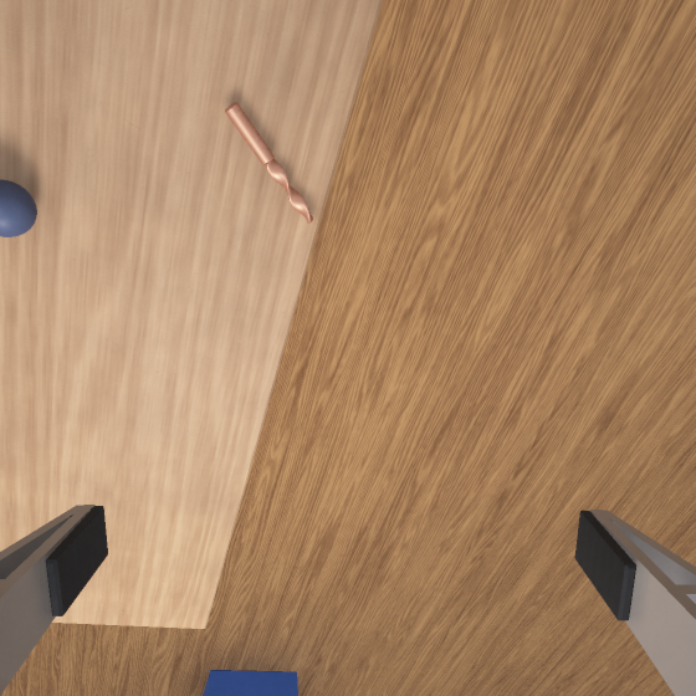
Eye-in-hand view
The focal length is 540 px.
In this image, is the ball at 15,209 over 0.5 feet away from the camera? Answer yes or no.
Answer:
Yes
Find the depth of the spot at 236,542.
Answer:
6.0 feet.
How far away does the spot at 425,226 sit from the point where this was shot?
Answer:
I'd estimate 4.3 feet.
Measure the straight-line distance from the ball at 15,209 to the spot at 649,113.
Answer:
Around 4.4 feet, point to point.
What's nearer the camera in this picture, the spot at 500,10 or the spot at 540,540?
Answer:
That would be the spot at 500,10.
From where this photo was taken, how far away is the spot at 449,480?
Answer:
5.9 feet from the camera.
